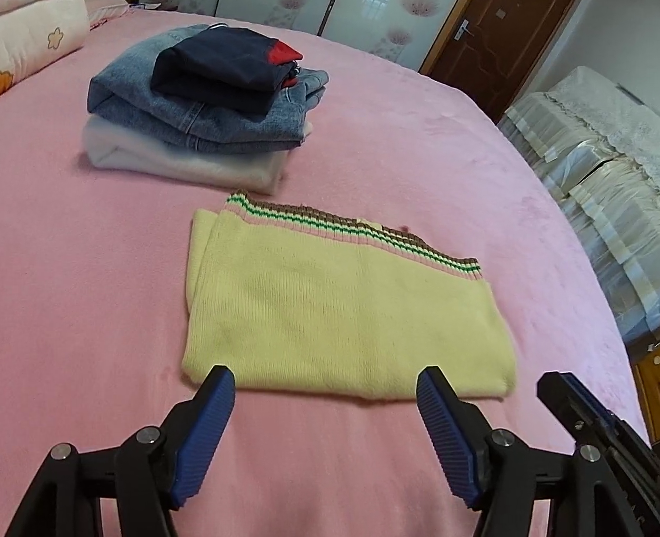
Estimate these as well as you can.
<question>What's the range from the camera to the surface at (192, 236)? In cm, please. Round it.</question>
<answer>28</answer>
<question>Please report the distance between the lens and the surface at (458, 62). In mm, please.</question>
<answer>2233</answer>
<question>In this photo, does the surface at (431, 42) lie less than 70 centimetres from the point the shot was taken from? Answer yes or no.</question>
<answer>No.</answer>
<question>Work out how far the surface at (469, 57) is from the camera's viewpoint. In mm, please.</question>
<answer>2180</answer>
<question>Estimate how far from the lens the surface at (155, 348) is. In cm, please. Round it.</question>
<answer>21</answer>
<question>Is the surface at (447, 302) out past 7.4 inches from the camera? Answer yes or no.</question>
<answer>Yes.</answer>
